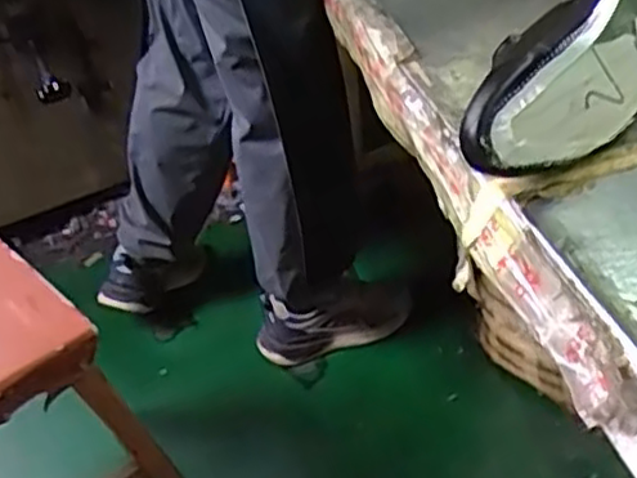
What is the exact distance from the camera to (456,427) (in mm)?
1337

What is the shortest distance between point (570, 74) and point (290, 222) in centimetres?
70.0

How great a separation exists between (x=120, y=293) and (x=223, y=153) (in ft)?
1.10

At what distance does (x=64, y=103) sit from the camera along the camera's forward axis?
1.67 metres

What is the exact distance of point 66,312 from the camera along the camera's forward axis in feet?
2.84

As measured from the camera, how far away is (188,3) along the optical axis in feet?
4.07

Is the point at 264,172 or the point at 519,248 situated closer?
the point at 519,248

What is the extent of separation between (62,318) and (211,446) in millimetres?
548

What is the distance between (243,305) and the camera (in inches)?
63.22

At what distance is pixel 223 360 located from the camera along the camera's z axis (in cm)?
149.3

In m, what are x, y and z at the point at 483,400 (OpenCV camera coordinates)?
(0.273, 0.267, 1.375)

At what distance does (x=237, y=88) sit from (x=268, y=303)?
0.40 meters

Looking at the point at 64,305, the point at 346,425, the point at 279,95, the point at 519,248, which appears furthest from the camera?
the point at 346,425

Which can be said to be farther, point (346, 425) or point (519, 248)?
point (346, 425)

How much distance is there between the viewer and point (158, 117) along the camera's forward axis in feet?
4.63

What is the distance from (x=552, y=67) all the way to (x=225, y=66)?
0.60 m

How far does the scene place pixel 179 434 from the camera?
1358mm

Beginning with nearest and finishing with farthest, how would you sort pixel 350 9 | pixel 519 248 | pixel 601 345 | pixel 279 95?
pixel 601 345, pixel 519 248, pixel 350 9, pixel 279 95

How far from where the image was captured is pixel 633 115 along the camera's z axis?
67.5 centimetres

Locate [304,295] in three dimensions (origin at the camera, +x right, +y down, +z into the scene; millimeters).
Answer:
(-24, 95, 1413)

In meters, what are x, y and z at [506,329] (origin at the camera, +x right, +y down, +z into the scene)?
(0.310, 0.149, 1.369)

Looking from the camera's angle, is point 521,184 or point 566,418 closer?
point 521,184

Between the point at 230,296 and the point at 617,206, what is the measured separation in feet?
3.54
